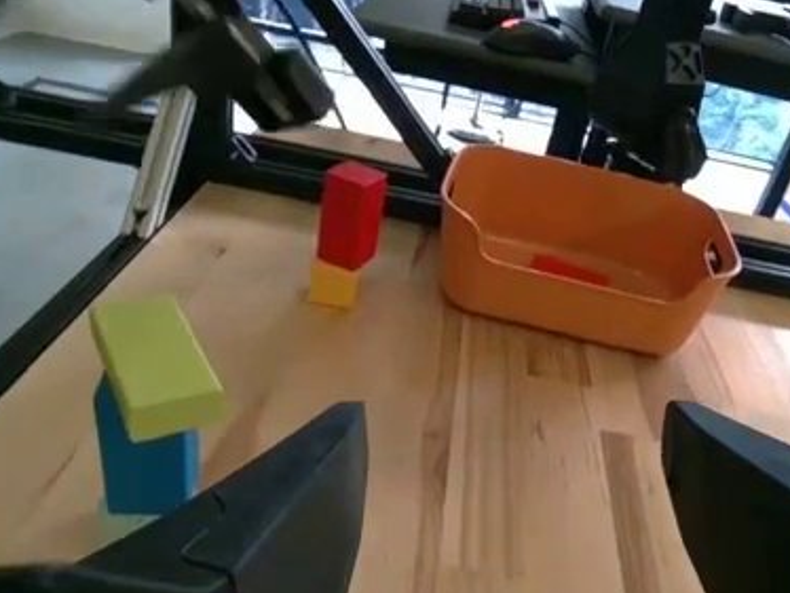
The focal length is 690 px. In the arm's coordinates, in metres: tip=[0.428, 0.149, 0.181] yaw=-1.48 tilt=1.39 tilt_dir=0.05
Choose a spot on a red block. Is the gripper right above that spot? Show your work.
Red block: at (353, 182)
Spot straight below the gripper: below the picture
Offset right in the picture ≈ -0.061 m
Offset up in the picture ≈ 0.316 m
Picture right, in the arm's axes = (cos(yaw), sin(yaw)) = (cos(-1.48), sin(-1.48)) = (0.091, -0.996)
Picture up, in the arm's axes = (-sin(yaw), cos(yaw)) = (0.996, 0.091)
Move = offset right * picture right + offset up * picture up = -0.061 * (0.091, -0.996) + 0.316 * (0.996, 0.091) = (0.309, 0.090) m
New position = tip + move = (0.428, 0.149) + (0.309, 0.090) = (0.737, 0.239) m
Distance to move = sqrt(0.309^2 + 0.090^2) = 0.322 m
Lined up (within 0.02 m)? 0.322 >= 0.02, so no
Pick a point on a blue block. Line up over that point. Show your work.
Blue block: at (153, 469)
Spot straight below the gripper: below the picture
Offset right in the picture ≈ -0.101 m
Offset up in the picture ≈ 0.101 m
Picture right, in the arm's axes = (cos(yaw), sin(yaw)) = (cos(-1.48), sin(-1.48)) = (0.091, -0.996)
Picture up, in the arm's axes = (-sin(yaw), cos(yaw)) = (0.996, 0.091)
Move = offset right * picture right + offset up * picture up = -0.101 * (0.091, -0.996) + 0.101 * (0.996, 0.091) = (0.091, 0.110) m
New position = tip + move = (0.428, 0.149) + (0.091, 0.110) = (0.519, 0.259) m
Distance to move = sqrt(0.091^2 + 0.110^2) = 0.143 m
Already lined up (within 0.02 m)? 0.143 >= 0.02, so no
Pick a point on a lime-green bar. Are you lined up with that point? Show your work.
Lime-green bar: at (161, 376)
Spot straight below the gripper: below the picture
Offset right in the picture ≈ -0.096 m
Offset up in the picture ≈ 0.097 m
Picture right, in the arm's axes = (cos(yaw), sin(yaw)) = (cos(-1.48), sin(-1.48)) = (0.091, -0.996)
Picture up, in the arm's axes = (-sin(yaw), cos(yaw)) = (0.996, 0.091)
Move = offset right * picture right + offset up * picture up = -0.096 * (0.091, -0.996) + 0.097 * (0.996, 0.091) = (0.088, 0.104) m
New position = tip + move = (0.428, 0.149) + (0.088, 0.104) = (0.516, 0.253) m
Distance to move = sqrt(0.088^2 + 0.104^2) = 0.136 m
Lined up (within 0.02 m)? 0.136 >= 0.02, so no
